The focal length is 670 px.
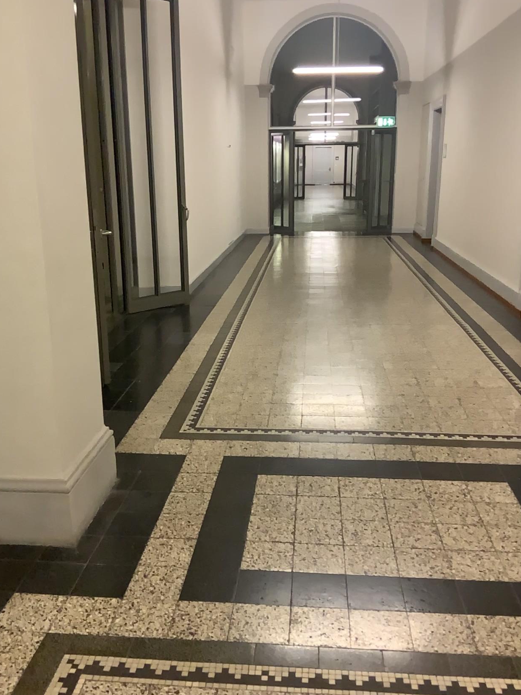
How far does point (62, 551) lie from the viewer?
2.72m

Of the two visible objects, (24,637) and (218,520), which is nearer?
(24,637)

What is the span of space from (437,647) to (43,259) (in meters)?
1.92

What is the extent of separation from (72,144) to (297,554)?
74.3 inches

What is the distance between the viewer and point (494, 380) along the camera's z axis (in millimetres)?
4679

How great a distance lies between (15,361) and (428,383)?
9.58 ft

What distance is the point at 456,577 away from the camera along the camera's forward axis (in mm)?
2542

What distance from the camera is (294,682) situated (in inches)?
80.2

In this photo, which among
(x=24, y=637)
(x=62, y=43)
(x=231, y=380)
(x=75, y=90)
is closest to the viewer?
(x=24, y=637)

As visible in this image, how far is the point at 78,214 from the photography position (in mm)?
2815

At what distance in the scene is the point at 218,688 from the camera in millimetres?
2014

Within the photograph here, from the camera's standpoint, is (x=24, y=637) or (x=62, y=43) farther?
(x=62, y=43)

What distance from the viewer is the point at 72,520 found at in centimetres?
279

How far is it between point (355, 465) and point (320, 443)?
317 millimetres

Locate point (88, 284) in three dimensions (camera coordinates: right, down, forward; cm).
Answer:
(-75, -27, 293)

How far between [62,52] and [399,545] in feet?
7.81

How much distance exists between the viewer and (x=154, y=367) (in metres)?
4.96

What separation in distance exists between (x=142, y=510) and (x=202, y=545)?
1.33 feet

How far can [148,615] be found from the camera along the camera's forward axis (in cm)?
233

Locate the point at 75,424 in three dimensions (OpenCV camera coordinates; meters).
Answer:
(-0.80, 0.34, 2.94)

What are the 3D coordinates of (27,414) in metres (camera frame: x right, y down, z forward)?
(-0.92, 0.27, 2.68)

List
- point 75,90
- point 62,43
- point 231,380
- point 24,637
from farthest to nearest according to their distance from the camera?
point 231,380 → point 75,90 → point 62,43 → point 24,637
